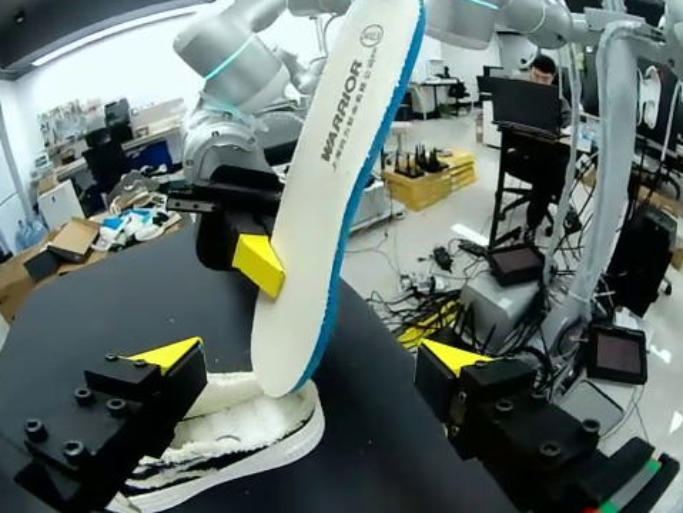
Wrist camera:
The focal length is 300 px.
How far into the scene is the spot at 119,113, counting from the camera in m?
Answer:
3.00 m
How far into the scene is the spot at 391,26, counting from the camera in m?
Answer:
0.10 m
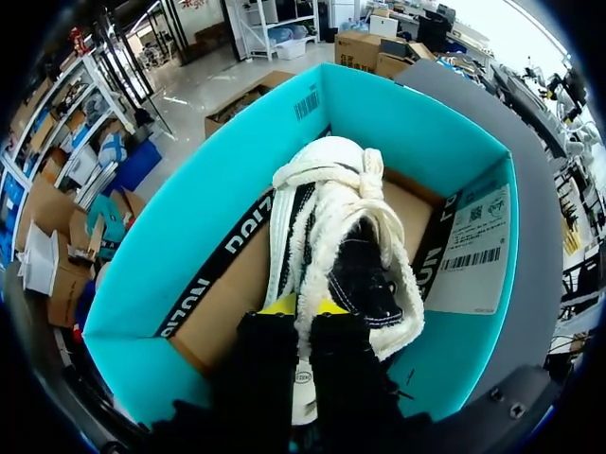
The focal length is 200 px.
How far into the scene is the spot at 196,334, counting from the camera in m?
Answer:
0.18 m
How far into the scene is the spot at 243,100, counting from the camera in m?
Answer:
1.16 m
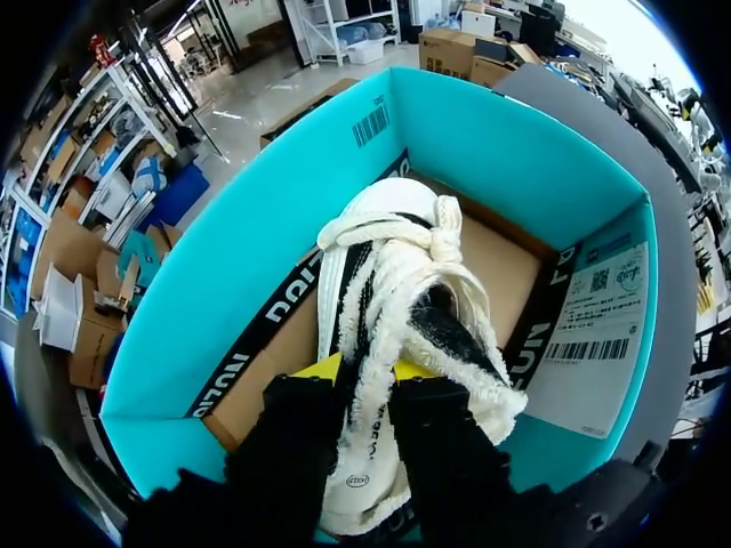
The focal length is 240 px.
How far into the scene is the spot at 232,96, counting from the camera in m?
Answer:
2.27 m
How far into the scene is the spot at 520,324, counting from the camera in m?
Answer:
0.19 m
